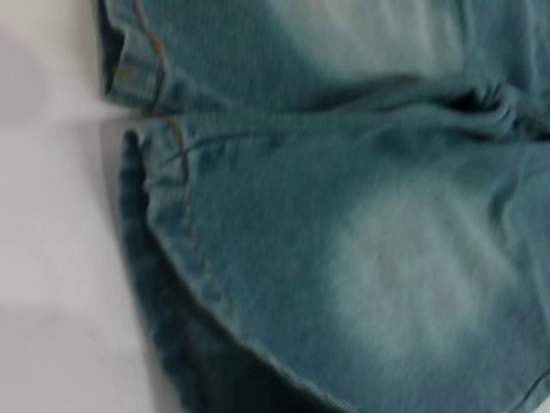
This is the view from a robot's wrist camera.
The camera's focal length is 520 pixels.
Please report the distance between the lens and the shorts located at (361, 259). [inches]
9.7 inches.

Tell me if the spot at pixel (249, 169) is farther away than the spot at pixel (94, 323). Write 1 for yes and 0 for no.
1

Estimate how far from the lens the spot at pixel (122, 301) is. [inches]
6.6 inches.

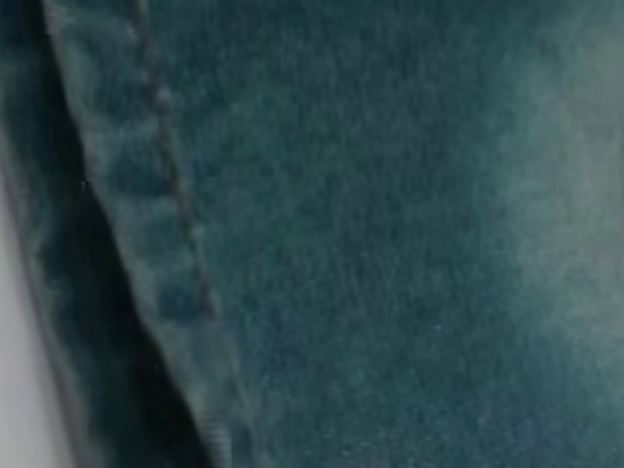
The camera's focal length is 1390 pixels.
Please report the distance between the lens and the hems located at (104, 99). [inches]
7.0 inches.

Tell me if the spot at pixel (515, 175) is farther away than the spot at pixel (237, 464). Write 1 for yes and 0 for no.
1

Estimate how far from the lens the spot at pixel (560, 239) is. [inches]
9.4 inches.

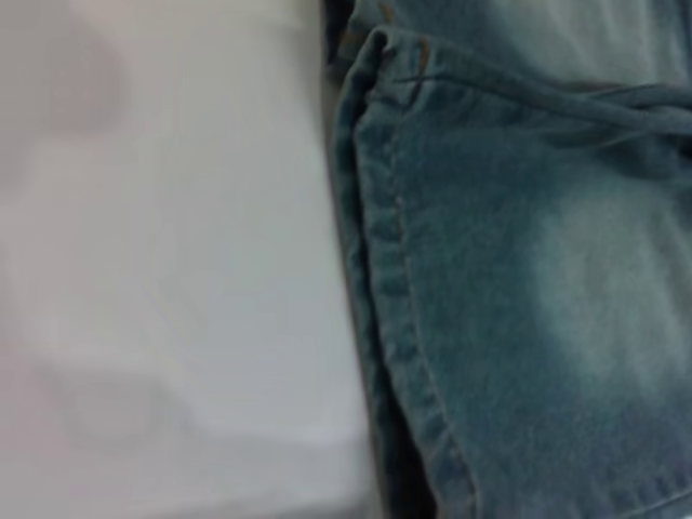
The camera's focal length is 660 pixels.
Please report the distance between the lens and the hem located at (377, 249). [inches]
7.8 inches.

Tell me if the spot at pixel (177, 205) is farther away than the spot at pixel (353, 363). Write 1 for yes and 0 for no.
0

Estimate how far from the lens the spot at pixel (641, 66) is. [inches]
13.6 inches.

